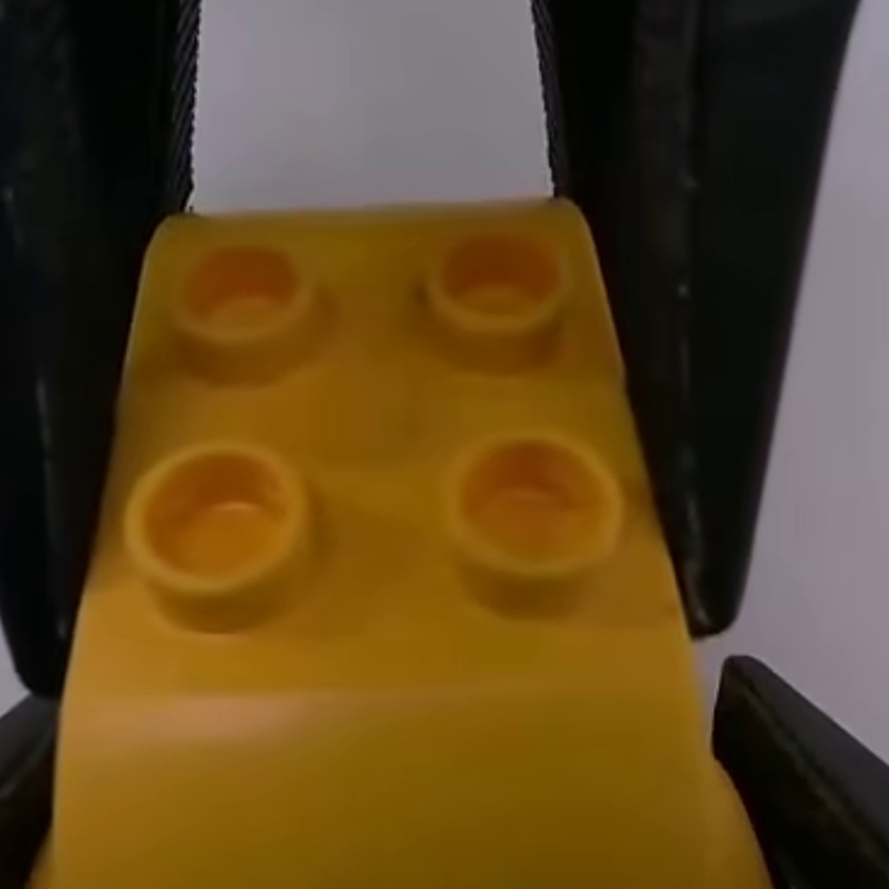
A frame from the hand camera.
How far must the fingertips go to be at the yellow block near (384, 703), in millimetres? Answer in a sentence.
Distance from the claw tips to the yellow block near (384, 703) is estimated at 43 millimeters.
